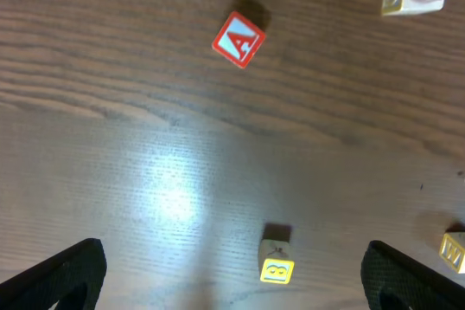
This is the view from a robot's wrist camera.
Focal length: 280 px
Move the end effector until it points at the red-and-white block at x=239, y=38 — how far in each direction, sideways and vertical (m)?
right by 0.007 and up by 0.058

What's the along-axis gap between the gripper tips and the red-and-white block at x=239, y=38 (m)?
0.150

